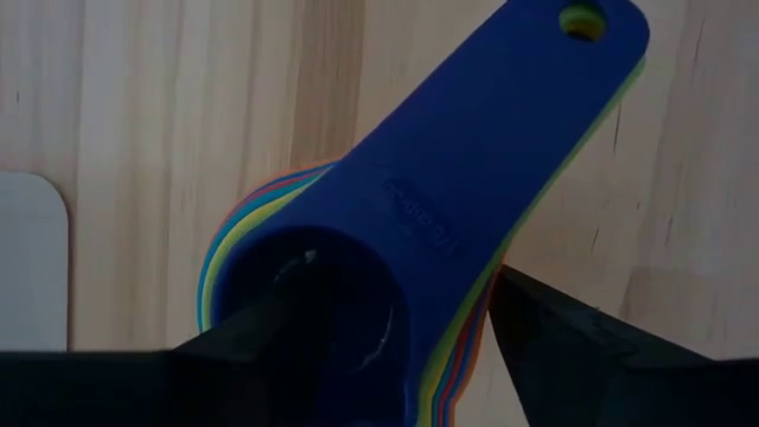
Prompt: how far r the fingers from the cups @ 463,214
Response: 3.6 centimetres

